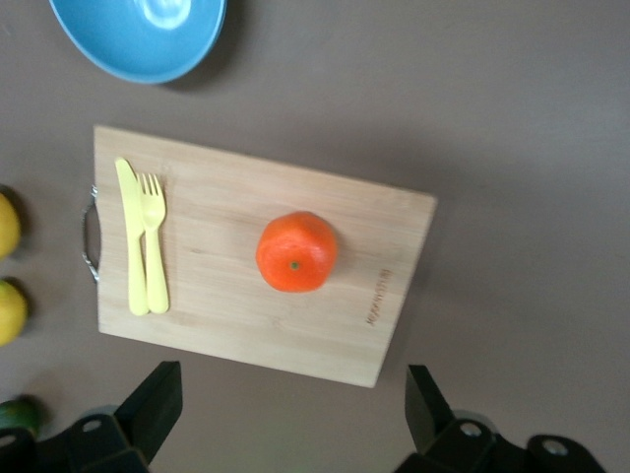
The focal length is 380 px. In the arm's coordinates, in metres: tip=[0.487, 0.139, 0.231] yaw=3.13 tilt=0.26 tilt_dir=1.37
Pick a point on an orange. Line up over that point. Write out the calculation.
Orange: at (296, 253)
Where the gripper would land: (316, 242)
Offset right in the picture ≈ -0.017 m
Offset up in the picture ≈ -0.009 m
Picture right, in the arm's axes = (cos(yaw), sin(yaw)) = (cos(3.13), sin(3.13)) = (-1.000, 0.012)
Picture up, in the arm's axes = (-sin(yaw), cos(yaw)) = (-0.012, -1.000)
Move = offset right × picture right + offset up × picture up = -0.017 × (-1.000, 0.012) + (-0.009) × (-0.012, -1.000) = (0.017, 0.009) m
Target = tip + move = (0.487, 0.139) + (0.017, 0.009) = (0.504, 0.148) m
Distance to move = √(0.017² + 0.009²) = 0.019 m
Already lined up (within 0.02 m)? 0.019 < 0.02, so yes
